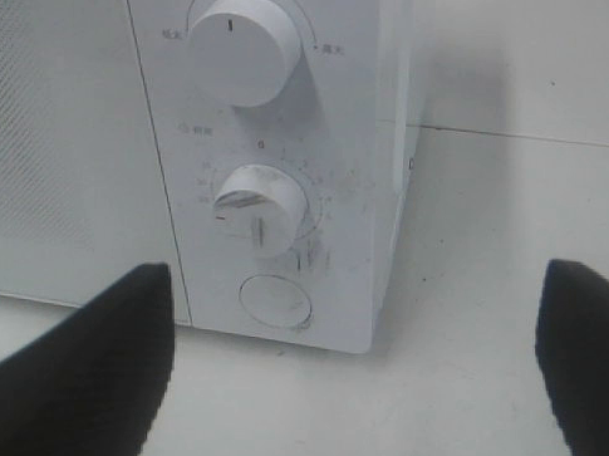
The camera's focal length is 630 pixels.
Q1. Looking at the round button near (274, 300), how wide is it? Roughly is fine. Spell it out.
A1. thirty-six millimetres

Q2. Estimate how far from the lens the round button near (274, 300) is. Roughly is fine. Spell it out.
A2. three hundred three millimetres

